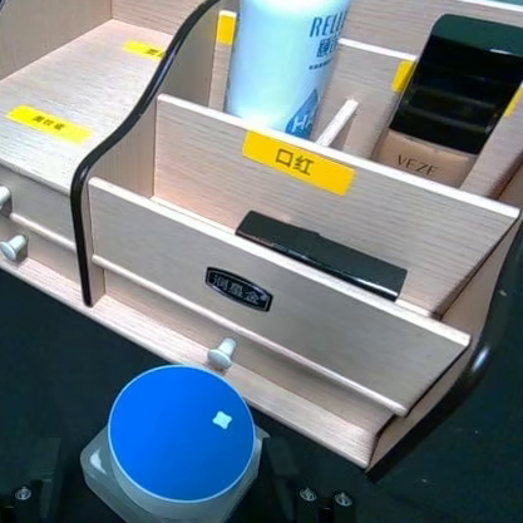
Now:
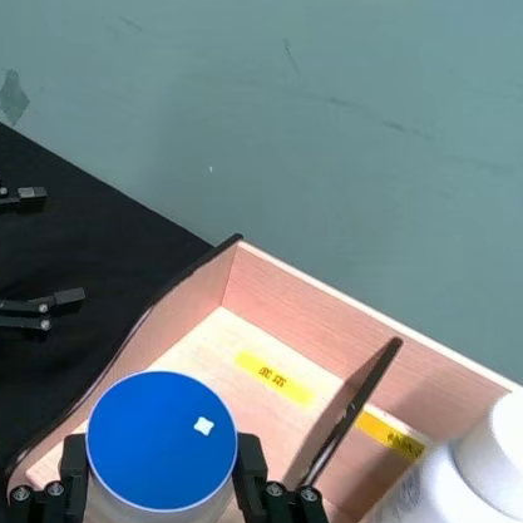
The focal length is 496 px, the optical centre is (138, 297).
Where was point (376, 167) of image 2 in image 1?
out of view
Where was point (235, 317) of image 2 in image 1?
[124, 24]
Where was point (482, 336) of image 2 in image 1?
hidden
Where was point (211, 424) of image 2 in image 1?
moved
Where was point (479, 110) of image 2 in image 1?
out of view
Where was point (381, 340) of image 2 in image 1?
out of view
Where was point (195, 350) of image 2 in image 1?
[85, 45]
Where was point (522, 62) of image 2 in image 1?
out of view
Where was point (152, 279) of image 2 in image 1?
hidden
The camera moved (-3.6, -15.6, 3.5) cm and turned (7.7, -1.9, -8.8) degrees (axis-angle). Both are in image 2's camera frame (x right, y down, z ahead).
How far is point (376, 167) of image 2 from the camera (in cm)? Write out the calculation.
Same point in image 1: out of view, so can't triangulate
Depth by eye ≈ 38.8 cm
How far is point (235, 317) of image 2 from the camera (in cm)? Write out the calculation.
Same point in image 1: (124, 24)
Lens distortion: small
Corrected for the turn = (124, 24) rotated by (-7.7, 1.9, 8.8) degrees = (175, 107)
Parallax in y = 107 − 317 = -210 px
Pixels from centre = 107 − 297 = -190 px
Depth = (focal length × move down − pixels from centre × move ahead) / parallax = (496 × (-15.6) − (-190) × 3.5) / (-210) = (-7737.6 − (-665)) / (-210) = -7072.6 / (-210) = 33.7 cm
